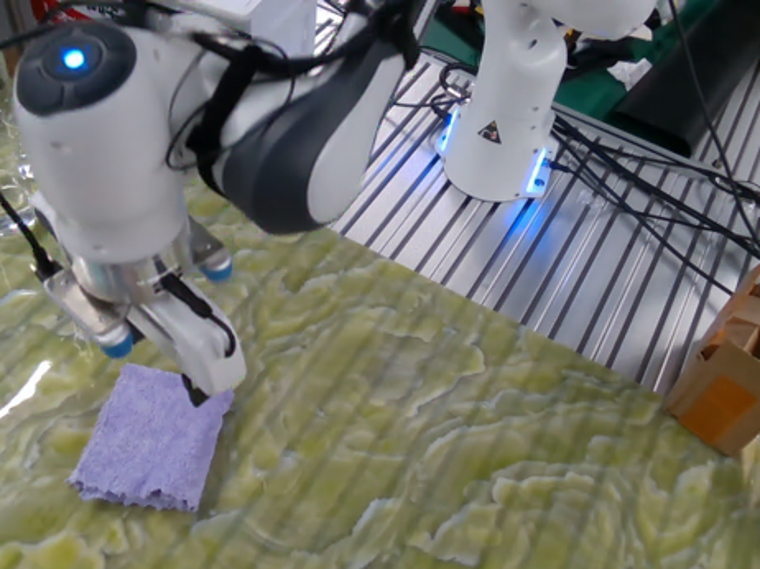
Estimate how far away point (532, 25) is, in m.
0.95
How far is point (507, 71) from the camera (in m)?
0.97
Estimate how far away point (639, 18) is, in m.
0.85
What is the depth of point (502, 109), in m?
1.01
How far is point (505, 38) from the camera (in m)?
0.94
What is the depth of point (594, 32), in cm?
87.2
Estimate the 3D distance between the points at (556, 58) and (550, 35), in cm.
3.1
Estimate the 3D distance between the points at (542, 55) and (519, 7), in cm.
6.9
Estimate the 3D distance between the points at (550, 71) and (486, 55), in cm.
8.9
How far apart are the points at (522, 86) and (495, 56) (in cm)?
5.2
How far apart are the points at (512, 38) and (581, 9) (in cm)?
11.3
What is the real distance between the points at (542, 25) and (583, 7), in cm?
12.2
